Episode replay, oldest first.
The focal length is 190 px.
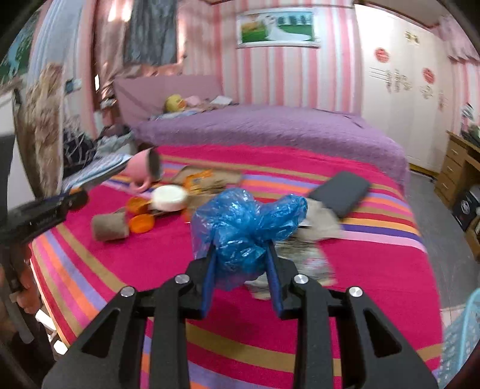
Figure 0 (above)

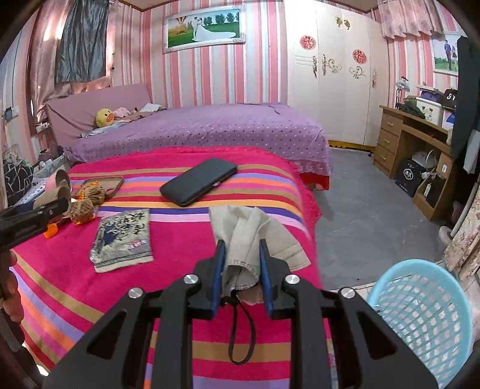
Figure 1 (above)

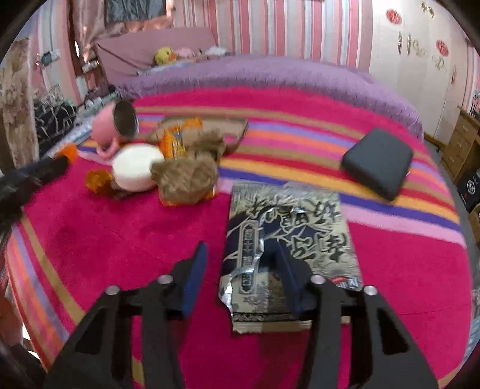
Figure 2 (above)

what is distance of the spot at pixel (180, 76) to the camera Its depth is about 3.0 ft.
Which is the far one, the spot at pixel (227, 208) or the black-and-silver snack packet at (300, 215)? The spot at pixel (227, 208) is the farther one.
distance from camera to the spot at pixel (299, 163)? 0.6 ft or so.
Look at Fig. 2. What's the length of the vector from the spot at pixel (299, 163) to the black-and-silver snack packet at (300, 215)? approx 0.3 ft
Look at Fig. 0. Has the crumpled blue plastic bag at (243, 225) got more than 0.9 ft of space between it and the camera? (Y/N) N.
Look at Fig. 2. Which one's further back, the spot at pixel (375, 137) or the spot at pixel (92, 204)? The spot at pixel (375, 137) is further.
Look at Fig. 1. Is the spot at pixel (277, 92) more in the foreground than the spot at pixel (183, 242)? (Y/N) N.
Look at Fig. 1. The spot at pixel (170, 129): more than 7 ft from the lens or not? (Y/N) N.
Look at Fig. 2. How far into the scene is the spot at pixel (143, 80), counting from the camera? Estimated at 3.3 ft.
